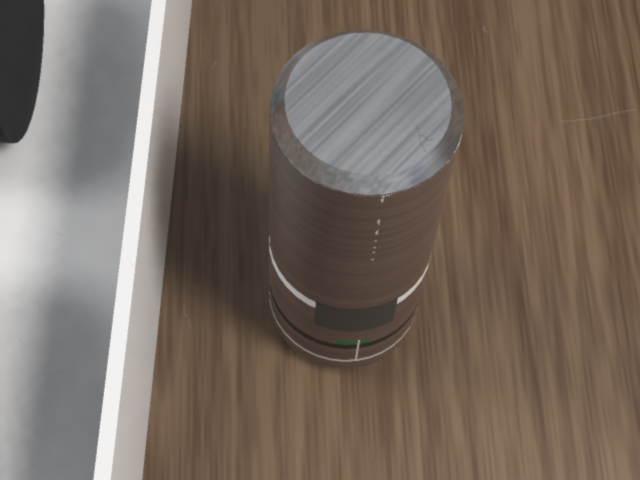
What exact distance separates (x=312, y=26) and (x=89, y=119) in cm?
9.8

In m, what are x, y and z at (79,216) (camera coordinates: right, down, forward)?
(-0.089, -0.009, 0.474)

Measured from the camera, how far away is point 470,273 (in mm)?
473

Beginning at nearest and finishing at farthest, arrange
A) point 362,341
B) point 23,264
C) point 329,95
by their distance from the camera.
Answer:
point 329,95, point 362,341, point 23,264

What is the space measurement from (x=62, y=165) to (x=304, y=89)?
166mm

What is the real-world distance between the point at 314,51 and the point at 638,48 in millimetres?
215

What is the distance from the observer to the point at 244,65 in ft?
1.675

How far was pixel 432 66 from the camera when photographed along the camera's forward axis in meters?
0.352

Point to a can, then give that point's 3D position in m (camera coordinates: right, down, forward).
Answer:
(356, 191), at (0.010, -0.013, 0.337)

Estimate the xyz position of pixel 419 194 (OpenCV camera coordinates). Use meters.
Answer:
(0.027, -0.012, 0.346)

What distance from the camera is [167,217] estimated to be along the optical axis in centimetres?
47.2

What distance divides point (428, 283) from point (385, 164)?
0.458 ft

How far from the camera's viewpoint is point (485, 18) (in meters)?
0.525

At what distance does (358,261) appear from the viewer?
14.69 inches

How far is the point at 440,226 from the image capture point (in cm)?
48.1

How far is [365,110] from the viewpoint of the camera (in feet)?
1.130

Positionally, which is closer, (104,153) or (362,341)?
(362,341)
